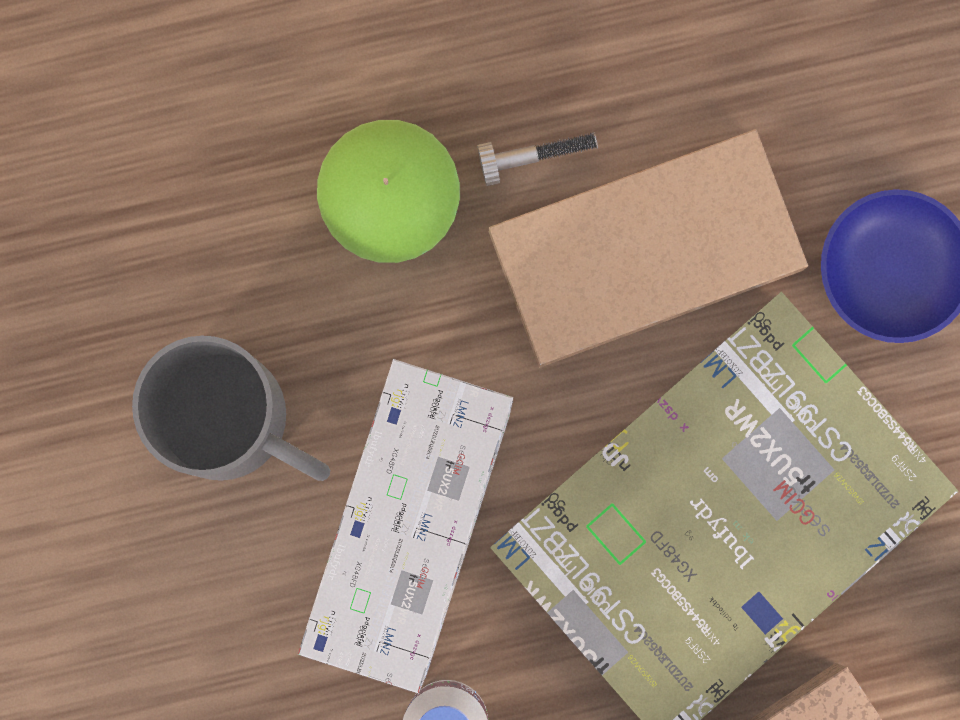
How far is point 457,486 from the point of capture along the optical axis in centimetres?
134.3

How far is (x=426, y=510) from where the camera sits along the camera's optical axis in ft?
4.402

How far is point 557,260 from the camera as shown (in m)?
1.522

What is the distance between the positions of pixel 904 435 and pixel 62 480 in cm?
47.2

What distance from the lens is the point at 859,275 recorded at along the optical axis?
60.83 inches

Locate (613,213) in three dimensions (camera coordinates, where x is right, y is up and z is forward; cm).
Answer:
(7.4, 8.2, 152.4)

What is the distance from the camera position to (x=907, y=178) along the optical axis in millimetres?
1553

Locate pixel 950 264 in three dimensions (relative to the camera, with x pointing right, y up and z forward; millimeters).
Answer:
(265, 54, 1540)

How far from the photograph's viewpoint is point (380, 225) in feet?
4.867

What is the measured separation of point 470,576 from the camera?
153.8 cm

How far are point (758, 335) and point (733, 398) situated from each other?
0.124 ft

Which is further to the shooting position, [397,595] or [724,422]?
[724,422]

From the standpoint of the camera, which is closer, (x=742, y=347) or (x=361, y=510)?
(x=361, y=510)

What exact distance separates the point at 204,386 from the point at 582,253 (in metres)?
0.226

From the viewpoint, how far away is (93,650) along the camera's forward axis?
1535 millimetres

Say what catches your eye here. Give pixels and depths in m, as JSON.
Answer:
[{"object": "bolt", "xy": [528, 155], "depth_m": 1.537}, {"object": "box", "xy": [647, 248], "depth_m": 1.523}]

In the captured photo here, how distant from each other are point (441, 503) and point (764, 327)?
0.876ft

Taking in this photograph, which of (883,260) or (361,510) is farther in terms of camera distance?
(883,260)
